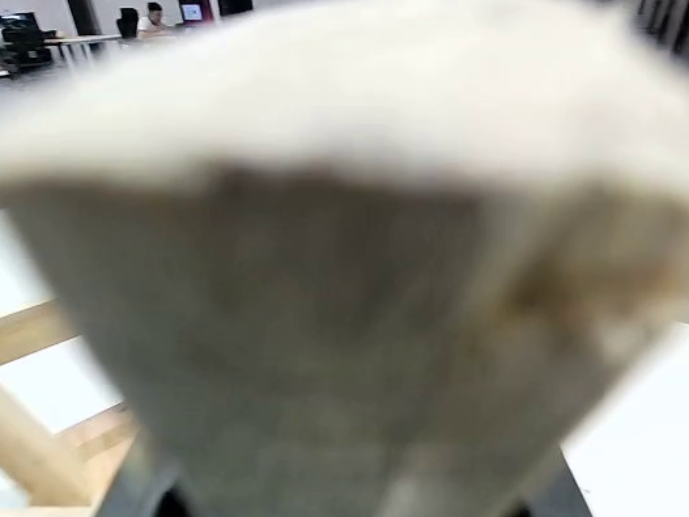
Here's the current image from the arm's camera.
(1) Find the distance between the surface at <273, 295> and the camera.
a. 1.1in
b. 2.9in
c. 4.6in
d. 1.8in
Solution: d.
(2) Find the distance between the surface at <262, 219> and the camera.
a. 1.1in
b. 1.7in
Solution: b.
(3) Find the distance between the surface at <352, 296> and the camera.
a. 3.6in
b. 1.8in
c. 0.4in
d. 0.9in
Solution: b.
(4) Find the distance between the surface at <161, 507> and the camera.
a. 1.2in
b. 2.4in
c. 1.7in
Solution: b.
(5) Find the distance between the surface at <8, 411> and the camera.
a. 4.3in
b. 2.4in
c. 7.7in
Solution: c.
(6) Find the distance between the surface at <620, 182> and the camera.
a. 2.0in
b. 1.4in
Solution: a.
